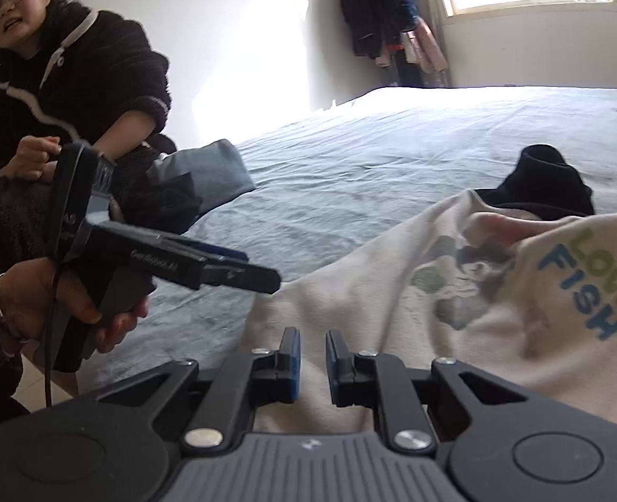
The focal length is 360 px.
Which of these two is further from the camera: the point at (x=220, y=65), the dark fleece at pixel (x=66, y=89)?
The point at (x=220, y=65)

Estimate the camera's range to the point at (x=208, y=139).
1910 millimeters

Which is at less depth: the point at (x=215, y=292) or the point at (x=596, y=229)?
The point at (x=596, y=229)

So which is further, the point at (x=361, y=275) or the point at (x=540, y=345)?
The point at (x=361, y=275)

